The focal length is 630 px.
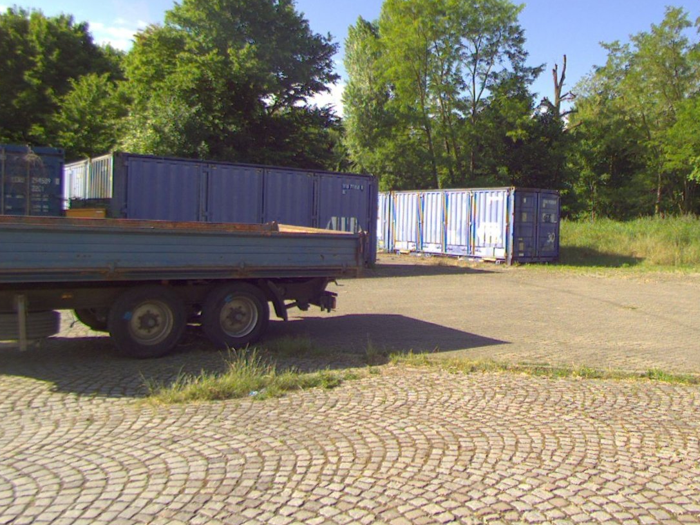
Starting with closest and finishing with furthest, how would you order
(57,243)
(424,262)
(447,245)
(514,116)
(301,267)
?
1. (57,243)
2. (301,267)
3. (424,262)
4. (447,245)
5. (514,116)

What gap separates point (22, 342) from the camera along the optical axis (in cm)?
727

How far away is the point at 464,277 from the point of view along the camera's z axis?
1487 cm

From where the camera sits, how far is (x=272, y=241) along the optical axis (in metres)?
7.60

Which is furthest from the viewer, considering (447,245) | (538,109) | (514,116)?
(538,109)

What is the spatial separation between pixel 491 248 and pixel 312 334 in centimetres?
1519

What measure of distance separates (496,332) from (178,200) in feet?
30.8

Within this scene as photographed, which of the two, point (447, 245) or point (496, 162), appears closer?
point (447, 245)

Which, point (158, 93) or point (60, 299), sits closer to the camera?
point (60, 299)

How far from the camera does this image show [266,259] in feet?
24.9

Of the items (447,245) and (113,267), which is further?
(447,245)

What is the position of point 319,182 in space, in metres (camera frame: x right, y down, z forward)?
(-0.79, -2.09, 17.31)

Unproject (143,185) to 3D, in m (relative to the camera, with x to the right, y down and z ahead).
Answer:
(-4.63, -1.69, 14.87)

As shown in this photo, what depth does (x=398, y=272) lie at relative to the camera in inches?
616

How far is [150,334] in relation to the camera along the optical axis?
7.13 metres

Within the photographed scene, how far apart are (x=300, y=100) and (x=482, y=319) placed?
82.4ft

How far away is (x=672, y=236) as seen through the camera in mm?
22609

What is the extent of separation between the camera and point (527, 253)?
21826 mm

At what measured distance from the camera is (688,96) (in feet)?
116

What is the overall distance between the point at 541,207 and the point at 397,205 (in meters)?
6.63

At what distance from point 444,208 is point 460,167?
57.8 feet

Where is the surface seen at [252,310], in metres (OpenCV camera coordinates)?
(-1.13, 0.54, 7.76)

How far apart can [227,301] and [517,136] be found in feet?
116
